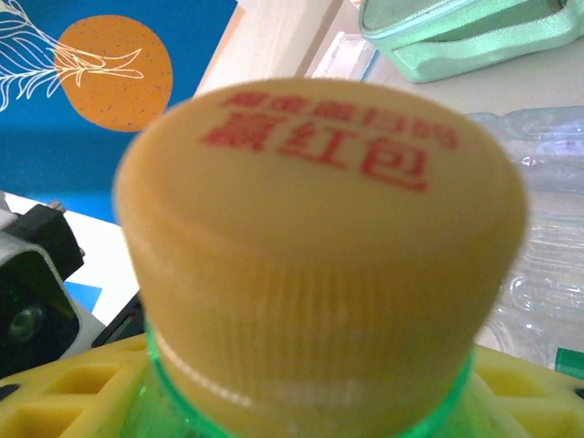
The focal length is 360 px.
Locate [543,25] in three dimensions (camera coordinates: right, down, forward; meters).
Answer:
(0.179, -0.137, 0.251)

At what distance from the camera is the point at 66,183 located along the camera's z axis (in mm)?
539

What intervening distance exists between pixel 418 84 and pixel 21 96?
506 millimetres

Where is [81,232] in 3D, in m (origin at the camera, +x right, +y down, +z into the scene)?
(-0.338, 0.021, 0.576)

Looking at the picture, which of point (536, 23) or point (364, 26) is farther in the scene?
point (364, 26)

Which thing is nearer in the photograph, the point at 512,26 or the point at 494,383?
the point at 494,383

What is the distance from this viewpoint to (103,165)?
0.555 m

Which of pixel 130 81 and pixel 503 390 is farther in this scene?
pixel 130 81

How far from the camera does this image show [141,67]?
0.529 metres

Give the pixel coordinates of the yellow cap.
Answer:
[319, 229]

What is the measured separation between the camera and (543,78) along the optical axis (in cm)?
28.5

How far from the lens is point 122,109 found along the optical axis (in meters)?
0.538

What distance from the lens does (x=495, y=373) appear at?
68 mm

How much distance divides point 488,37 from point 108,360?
0.327 m

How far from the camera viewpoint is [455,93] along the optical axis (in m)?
0.346

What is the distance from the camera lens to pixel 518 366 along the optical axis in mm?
70

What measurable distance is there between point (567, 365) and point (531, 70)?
0.236 m
